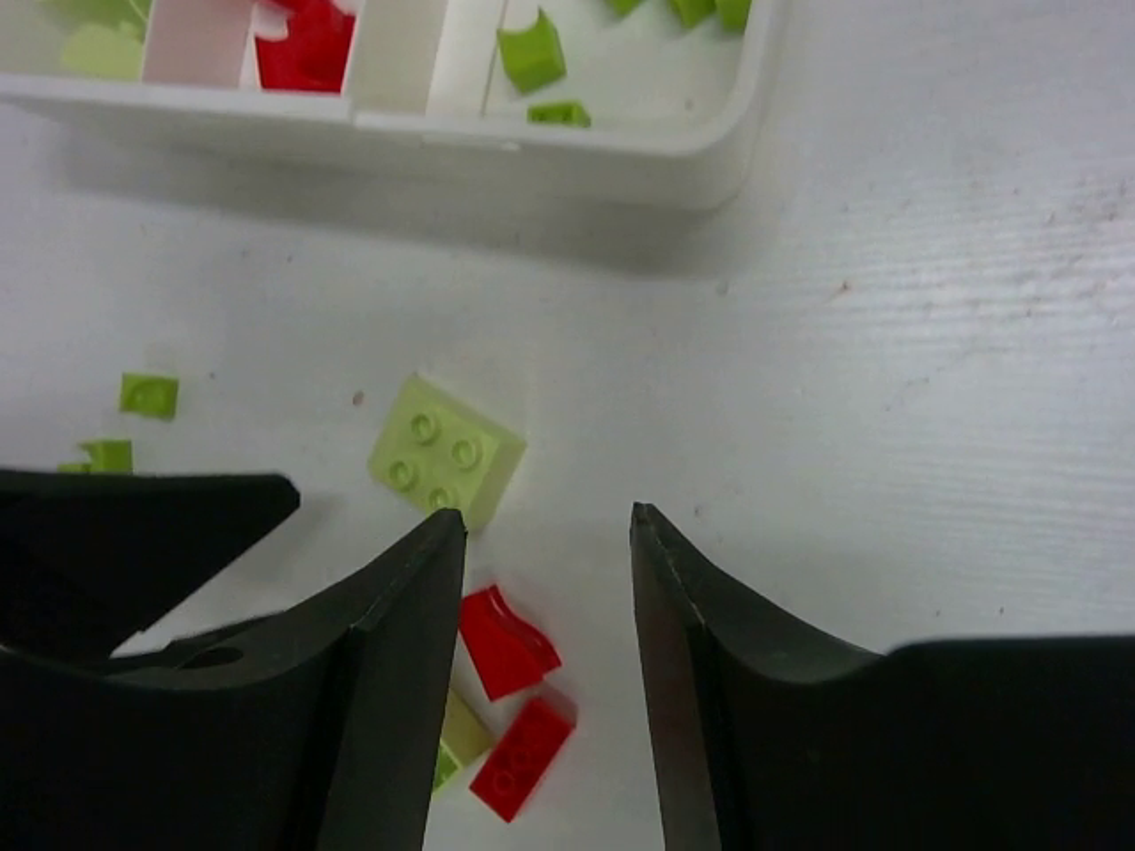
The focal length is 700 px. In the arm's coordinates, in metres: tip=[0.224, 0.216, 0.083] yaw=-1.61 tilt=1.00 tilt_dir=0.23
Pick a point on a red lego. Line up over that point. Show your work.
Red lego: at (515, 656)
Spot straight below the gripper: (637, 510)
Offset right in the picture ≈ -0.034 m
Offset up in the picture ≈ -0.042 m
Picture right, in the arm's axes = (cos(yaw), sin(yaw)) = (cos(-1.61), sin(-1.61)) = (-0.039, -0.999)
Picture up, in the arm's axes = (-sin(yaw), cos(yaw)) = (0.999, -0.039)
Move = offset right × picture right + offset up × picture up = -0.034 × (-0.039, -0.999) + (-0.042) × (0.999, -0.039) = (-0.041, 0.036) m
New position = tip + move = (0.224, 0.216) + (-0.041, 0.036) = (0.183, 0.252) m
Distance to move = √((-0.041)² + 0.036²) = 0.055 m
Lined up already (within 0.02 m)? 0.055 ≥ 0.02, so no
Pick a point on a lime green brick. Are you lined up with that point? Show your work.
Lime green brick: at (148, 394)
Spot straight below the gripper: (637, 510)
Offset right in the picture ≈ -0.195 m
Offset up in the picture ≈ 0.044 m
Picture right, in the arm's axes = (cos(yaw), sin(yaw)) = (cos(-1.61), sin(-1.61)) = (-0.039, -0.999)
Picture up, in the arm's axes = (-sin(yaw), cos(yaw)) = (0.999, -0.039)
Move = offset right × picture right + offset up × picture up = -0.195 × (-0.039, -0.999) + 0.044 × (0.999, -0.039) = (0.052, 0.193) m
New position = tip + move = (0.224, 0.216) + (0.052, 0.193) = (0.276, 0.409) m
Distance to move = √(0.052² + 0.193²) = 0.200 m
Lined up (within 0.02 m)? 0.200 ≥ 0.02, so no
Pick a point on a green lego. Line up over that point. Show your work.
Green lego: at (438, 452)
Spot straight below the gripper: (637, 510)
Offset right in the picture ≈ -0.055 m
Offset up in the picture ≈ 0.018 m
Picture right, in the arm's axes = (cos(yaw), sin(yaw)) = (cos(-1.61), sin(-1.61)) = (-0.039, -0.999)
Picture up, in the arm's axes = (-sin(yaw), cos(yaw)) = (0.999, -0.039)
Move = offset right × picture right + offset up × picture up = -0.055 × (-0.039, -0.999) + 0.018 × (0.999, -0.039) = (0.020, 0.054) m
New position = tip + move = (0.224, 0.216) + (0.020, 0.054) = (0.244, 0.270) m
Distance to move = √(0.020² + 0.054²) = 0.058 m
Lined up already (within 0.02 m)? 0.058 ≥ 0.02, so no
